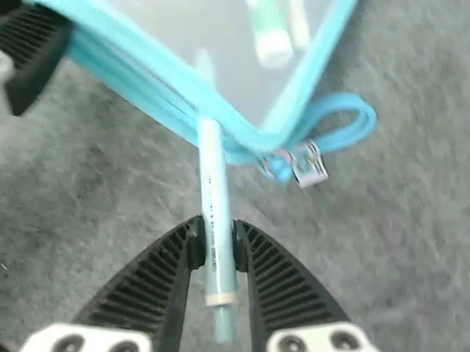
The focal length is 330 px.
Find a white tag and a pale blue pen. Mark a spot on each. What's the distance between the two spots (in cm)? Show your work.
White tag: pixel (309, 170), depth ≈ 25.1 cm
Pale blue pen: pixel (221, 274), depth ≈ 12.7 cm
Gap in the image plane ≈ 7.3 cm
Depth gap = 25.1 - 12.7 = 12.4 cm
Straight-line distance = sqrt(gap in the image plane^2 + depth gap^2) = sqrt(7.3^2 + 12.4^2) = 14.4 cm
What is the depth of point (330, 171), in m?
0.253
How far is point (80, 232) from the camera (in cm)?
24.0
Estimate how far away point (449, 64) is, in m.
0.258
